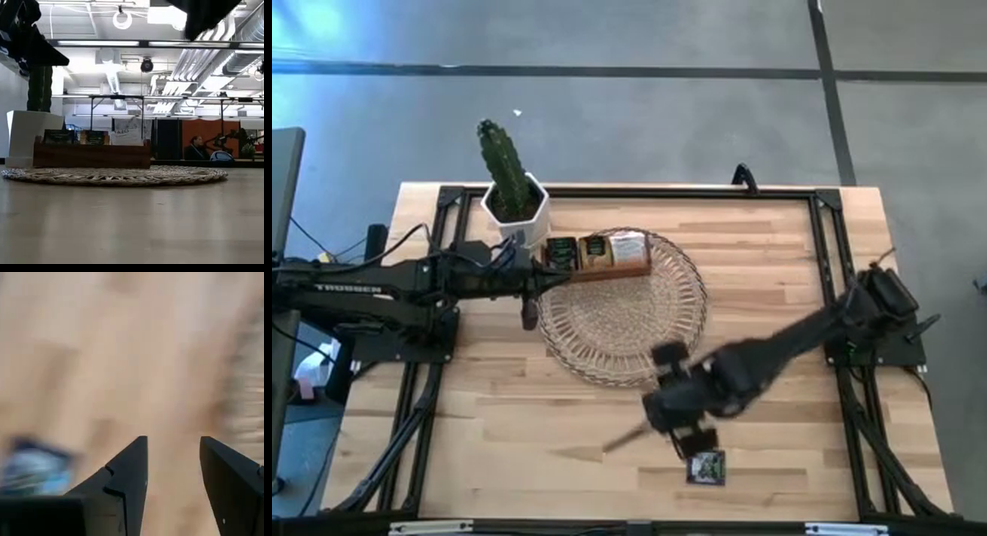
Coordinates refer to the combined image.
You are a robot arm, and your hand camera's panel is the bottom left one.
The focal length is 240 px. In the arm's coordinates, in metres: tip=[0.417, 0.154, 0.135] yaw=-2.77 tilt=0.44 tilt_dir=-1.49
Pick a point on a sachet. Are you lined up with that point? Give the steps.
Sachet: at (34, 470)
Where the gripper would land: (148, 432)
Offset right in the picture ≈ -0.109 m
Offset up in the picture ≈ -0.036 m
Picture right, in the arm's axes = (cos(yaw), sin(yaw)) = (cos(-2.77), sin(-2.77)) = (-0.932, -0.363)
Picture up, in the arm's axes = (-sin(yaw), cos(yaw)) = (0.363, -0.932)
Move = offset right · picture right + offset up · picture up = -0.109 · (-0.932, -0.363) + (-0.036) · (0.363, -0.932) = (0.089, 0.073) m
Target = tip + move = (0.417, 0.154) + (0.089, 0.073) = (0.506, 0.227) m
Length of the move = √(0.089² + 0.073²) = 0.115 m
Lined up (within 0.02 m)? 0.115 ≥ 0.02, so no
